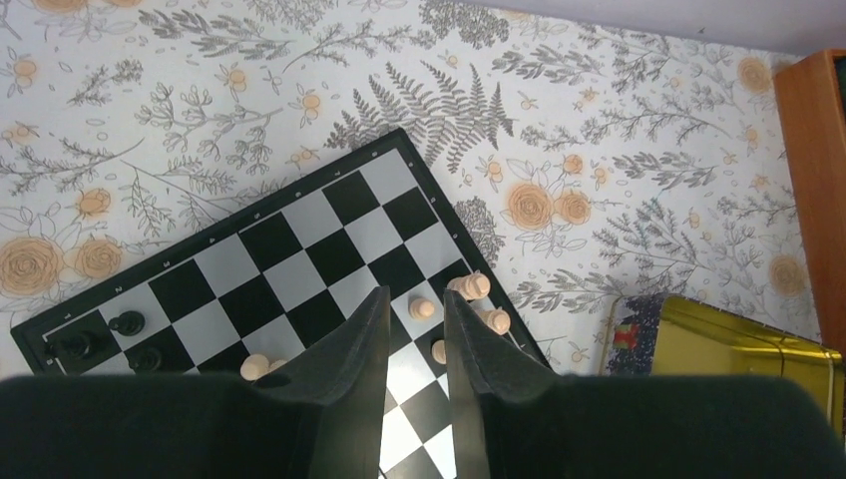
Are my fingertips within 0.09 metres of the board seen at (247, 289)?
No.
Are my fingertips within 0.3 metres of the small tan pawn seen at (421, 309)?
Yes.
